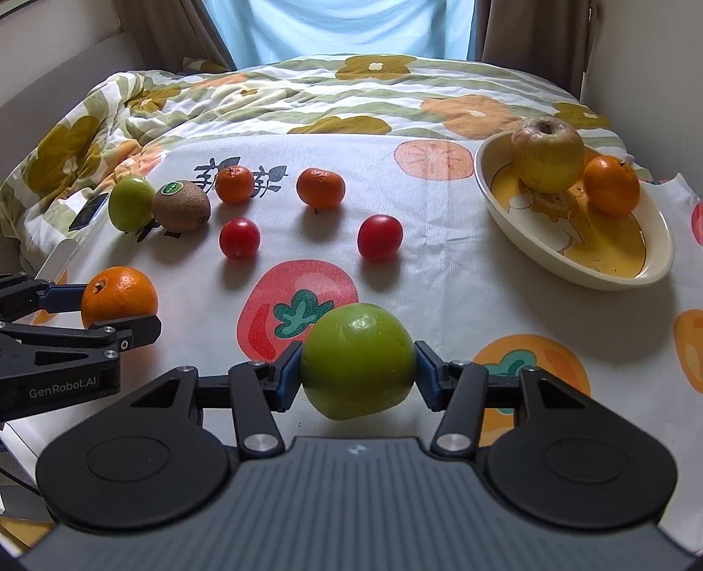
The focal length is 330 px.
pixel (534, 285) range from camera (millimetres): 207
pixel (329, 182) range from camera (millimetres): 247
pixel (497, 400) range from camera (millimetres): 86
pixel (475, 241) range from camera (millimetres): 235
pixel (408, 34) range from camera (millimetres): 1193
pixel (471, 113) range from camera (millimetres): 746
